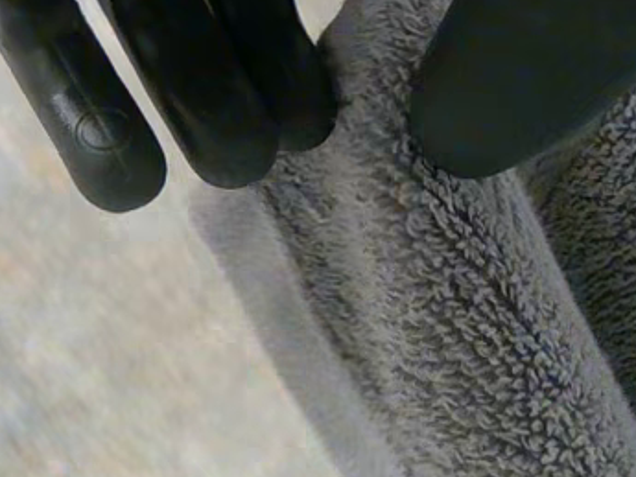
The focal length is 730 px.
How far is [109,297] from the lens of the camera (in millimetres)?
655

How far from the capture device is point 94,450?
662 mm

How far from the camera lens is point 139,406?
662 millimetres

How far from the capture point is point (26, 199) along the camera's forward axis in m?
0.647

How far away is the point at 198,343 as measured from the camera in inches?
26.03

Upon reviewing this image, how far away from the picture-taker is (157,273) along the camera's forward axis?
0.656m

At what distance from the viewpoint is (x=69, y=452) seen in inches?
26.02

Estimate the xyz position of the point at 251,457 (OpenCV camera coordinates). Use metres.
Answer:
(-0.060, 0.198, 0.669)

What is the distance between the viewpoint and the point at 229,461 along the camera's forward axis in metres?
0.668

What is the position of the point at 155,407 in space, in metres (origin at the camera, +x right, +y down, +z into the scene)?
(-0.147, 0.152, 0.662)

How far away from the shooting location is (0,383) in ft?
2.148

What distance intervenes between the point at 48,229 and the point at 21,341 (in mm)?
104

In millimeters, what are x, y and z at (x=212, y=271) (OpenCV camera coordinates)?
(-95, 29, 658)
